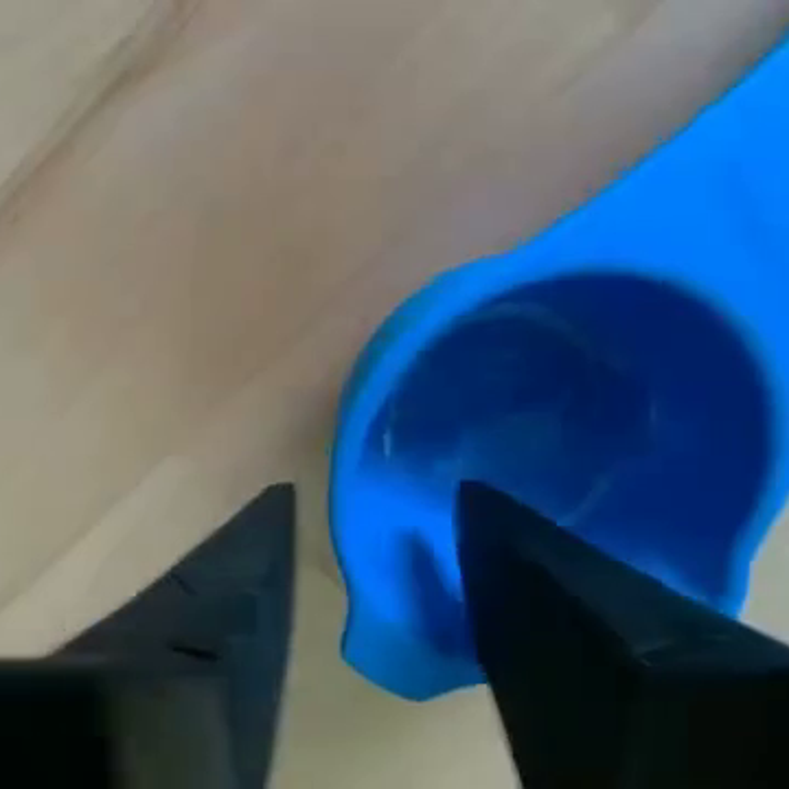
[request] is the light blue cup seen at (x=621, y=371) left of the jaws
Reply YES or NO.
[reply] NO
